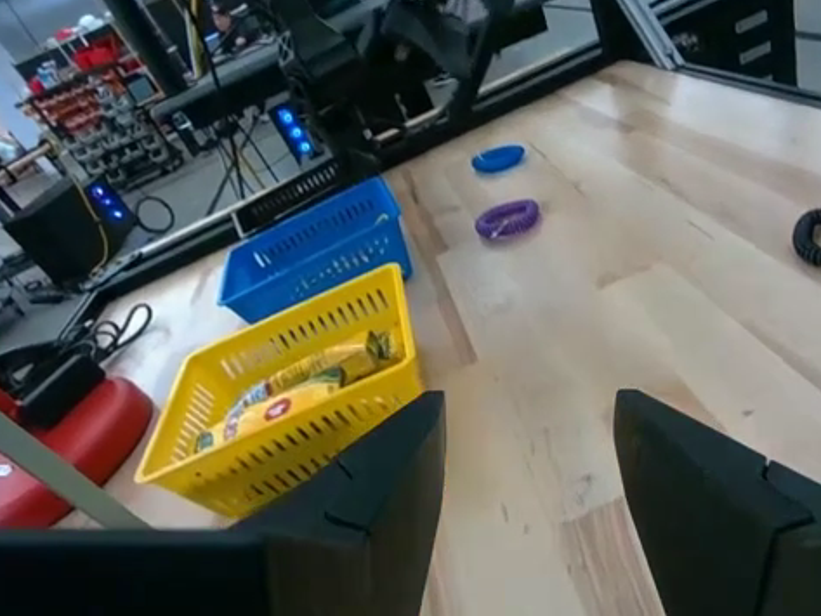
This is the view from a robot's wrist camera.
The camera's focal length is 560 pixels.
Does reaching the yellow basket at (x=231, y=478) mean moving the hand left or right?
left
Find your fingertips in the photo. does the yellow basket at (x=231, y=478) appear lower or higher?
lower
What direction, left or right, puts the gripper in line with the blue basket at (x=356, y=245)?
left
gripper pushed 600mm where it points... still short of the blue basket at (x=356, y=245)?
no
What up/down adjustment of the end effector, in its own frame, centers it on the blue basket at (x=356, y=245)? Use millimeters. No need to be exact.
down: 41mm
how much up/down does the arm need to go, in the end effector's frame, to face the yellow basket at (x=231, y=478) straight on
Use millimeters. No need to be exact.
down: 122mm
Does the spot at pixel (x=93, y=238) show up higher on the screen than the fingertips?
yes
